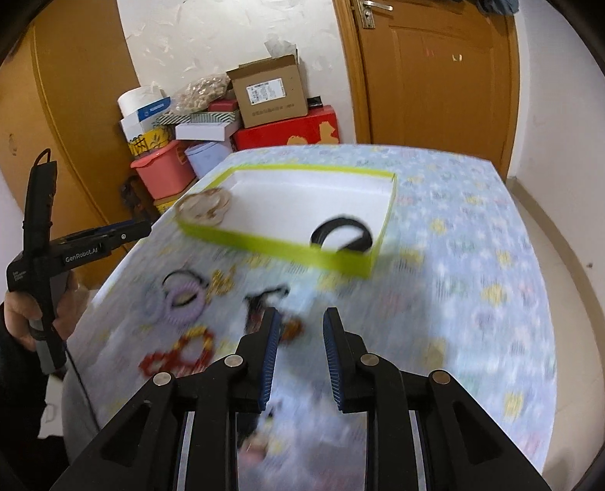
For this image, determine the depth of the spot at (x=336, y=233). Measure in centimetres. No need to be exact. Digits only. 26
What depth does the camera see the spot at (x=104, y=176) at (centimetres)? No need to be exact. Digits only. 64
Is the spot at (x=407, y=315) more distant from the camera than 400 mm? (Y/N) N
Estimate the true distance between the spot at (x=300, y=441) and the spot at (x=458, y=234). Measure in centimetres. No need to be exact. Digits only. 26
